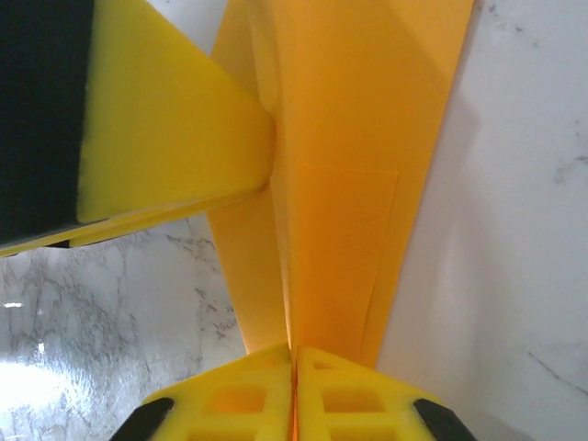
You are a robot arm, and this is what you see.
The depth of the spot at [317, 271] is 0.101 m.
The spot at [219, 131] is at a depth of 0.065 m.
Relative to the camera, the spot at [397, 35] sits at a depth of 0.096 m.
